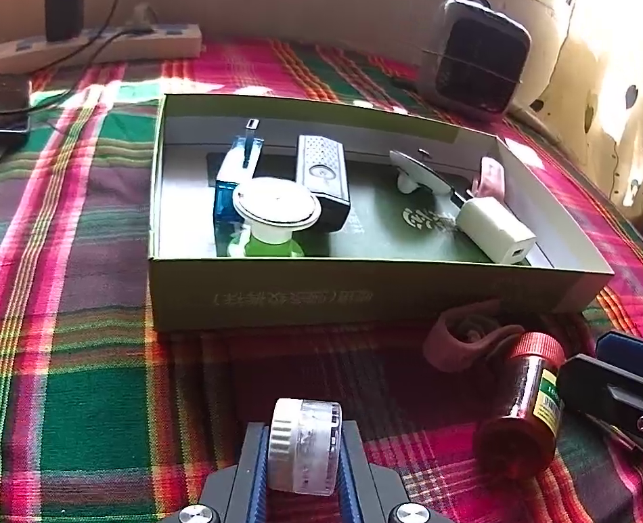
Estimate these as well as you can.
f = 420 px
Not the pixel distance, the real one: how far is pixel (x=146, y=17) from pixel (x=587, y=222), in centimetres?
About 50.2 cm, straight-line.
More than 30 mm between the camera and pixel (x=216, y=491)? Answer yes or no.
yes
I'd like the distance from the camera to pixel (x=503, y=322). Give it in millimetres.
192 mm from the camera.
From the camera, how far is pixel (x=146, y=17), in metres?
The camera is 0.386 m from pixel (x=146, y=17).
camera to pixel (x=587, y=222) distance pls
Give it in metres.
It's roughly 0.337 m from the lens.
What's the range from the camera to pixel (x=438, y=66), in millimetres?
The depth is 409 mm.
